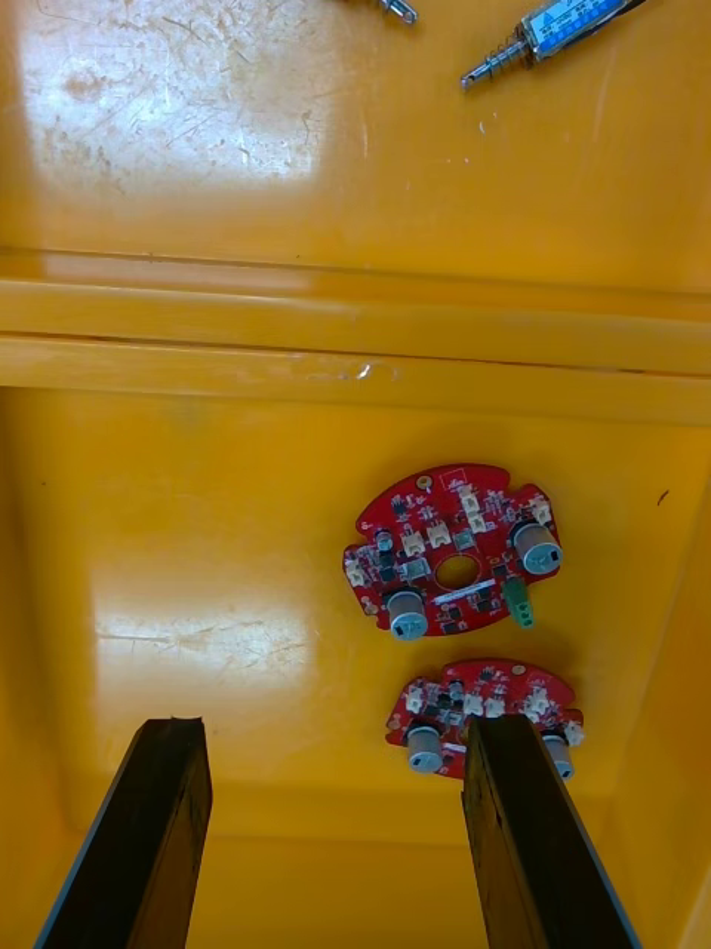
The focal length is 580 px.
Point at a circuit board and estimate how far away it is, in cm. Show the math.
Position in the image: (458, 693)
Edges: (389, 742), (569, 688)
Apparent span = √((569 − 389)² + (742 − 688)²) = 188 px
Physical span ≈ 9.2 cm
Distance = focal length × physical span ÷ apparent span = 580 × 9.2 ÷ 188 = 28.4 cm
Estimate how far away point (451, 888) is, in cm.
31.3
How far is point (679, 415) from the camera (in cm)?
17.1
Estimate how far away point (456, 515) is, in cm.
24.1
